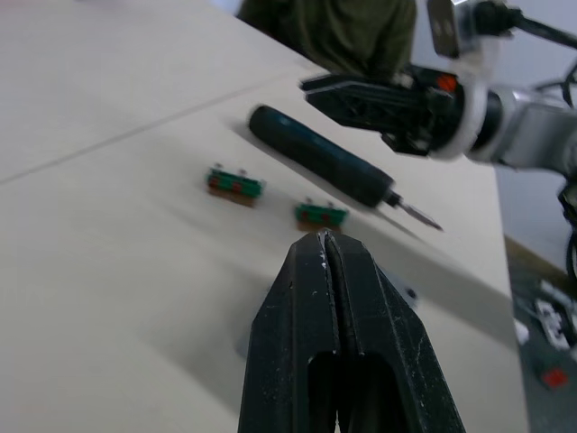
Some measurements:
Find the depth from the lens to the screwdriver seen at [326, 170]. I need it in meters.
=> About 0.370 m.
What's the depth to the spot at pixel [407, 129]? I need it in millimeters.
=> About 255 mm.
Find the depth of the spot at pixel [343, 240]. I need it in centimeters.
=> About 8.3 cm.
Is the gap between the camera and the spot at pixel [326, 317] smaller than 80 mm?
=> Yes.
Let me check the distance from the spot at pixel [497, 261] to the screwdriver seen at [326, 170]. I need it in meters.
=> About 0.229 m.
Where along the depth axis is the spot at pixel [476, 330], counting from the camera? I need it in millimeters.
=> About 303 mm.
